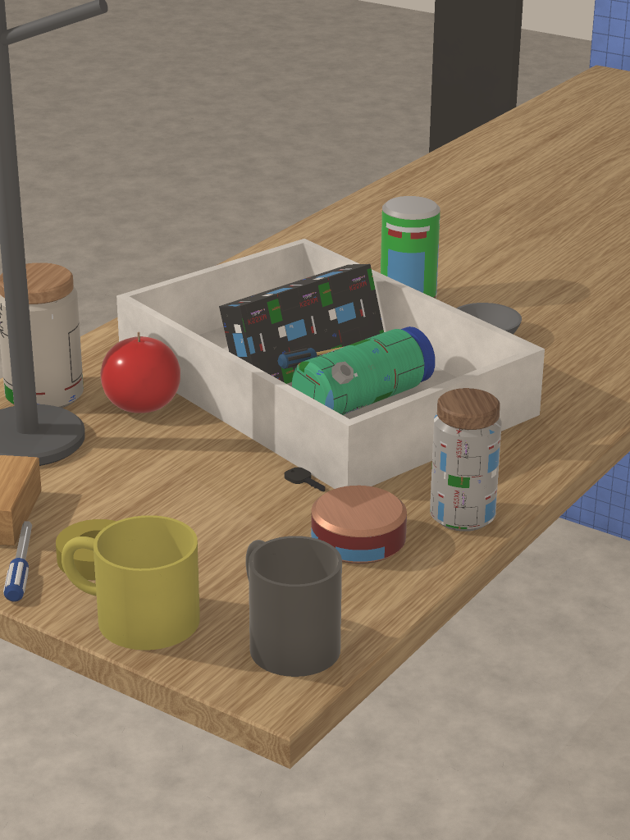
[INFO] viewer distance to the jar at 48,335 (m): 1.7
[INFO] estimated depth of the point at 484,523 (m): 1.5
[INFO] the point at 111,308/the can at 360,522 farther from lens: point at 111,308
[INFO] the point at 178,562 or the nut at 345,373 farther away: nut at 345,373
[INFO] more remote of the point at 189,268 and the point at 125,354: point at 189,268
